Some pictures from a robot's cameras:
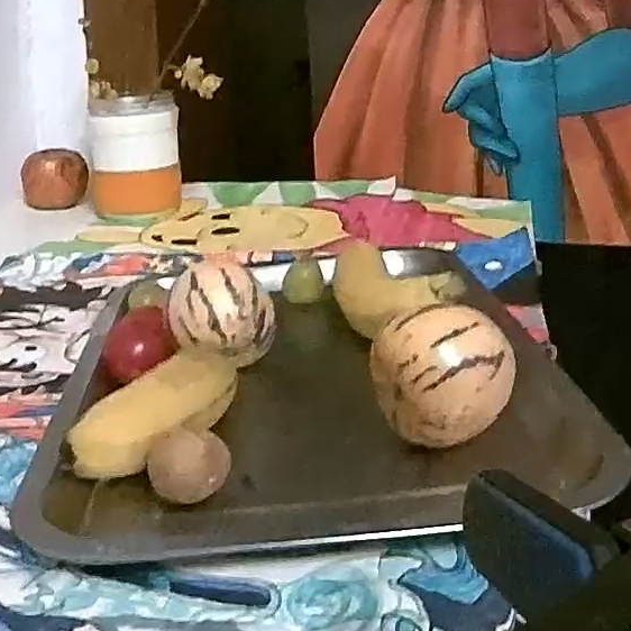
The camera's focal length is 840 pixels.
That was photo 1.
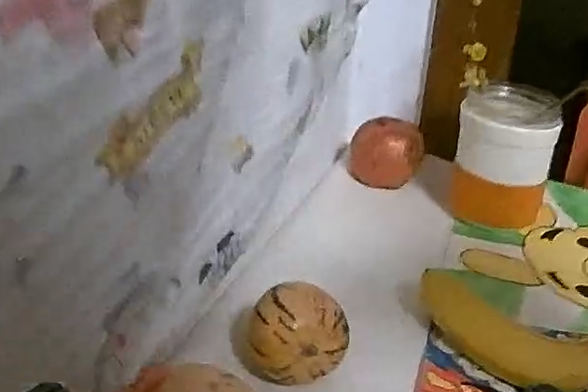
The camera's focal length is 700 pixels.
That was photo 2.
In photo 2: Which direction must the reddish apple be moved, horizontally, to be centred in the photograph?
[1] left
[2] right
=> 1
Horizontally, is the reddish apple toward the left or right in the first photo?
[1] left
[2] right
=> 1
